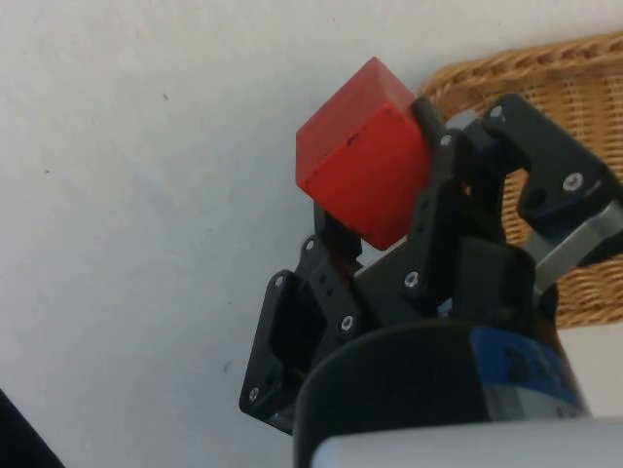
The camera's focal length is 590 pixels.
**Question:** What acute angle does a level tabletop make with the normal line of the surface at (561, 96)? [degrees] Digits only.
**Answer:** 82

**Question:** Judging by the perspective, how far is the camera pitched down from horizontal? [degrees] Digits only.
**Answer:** 60

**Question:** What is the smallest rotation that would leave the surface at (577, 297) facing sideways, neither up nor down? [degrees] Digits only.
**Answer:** 56

